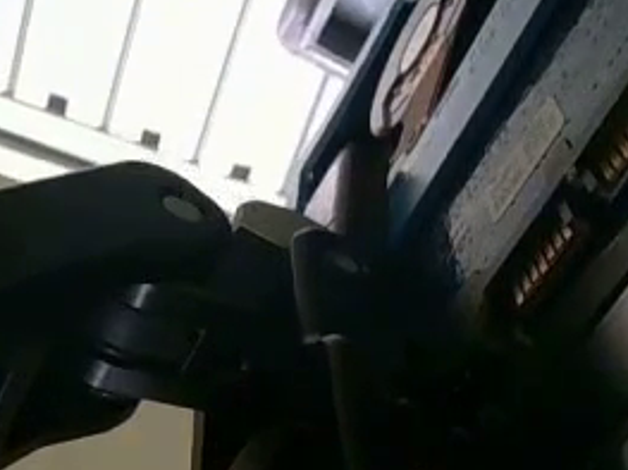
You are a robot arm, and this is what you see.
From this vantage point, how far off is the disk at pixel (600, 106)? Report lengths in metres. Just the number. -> 0.106
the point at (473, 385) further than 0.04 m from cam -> yes
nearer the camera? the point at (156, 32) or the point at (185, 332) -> point at (185, 332)
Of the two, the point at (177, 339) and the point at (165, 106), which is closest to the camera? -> point at (177, 339)
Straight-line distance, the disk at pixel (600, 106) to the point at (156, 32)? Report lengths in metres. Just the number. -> 0.309
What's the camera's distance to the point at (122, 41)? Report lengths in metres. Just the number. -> 0.396
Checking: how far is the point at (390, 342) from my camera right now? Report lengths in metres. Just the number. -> 0.113
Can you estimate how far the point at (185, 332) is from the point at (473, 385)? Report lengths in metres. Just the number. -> 0.034
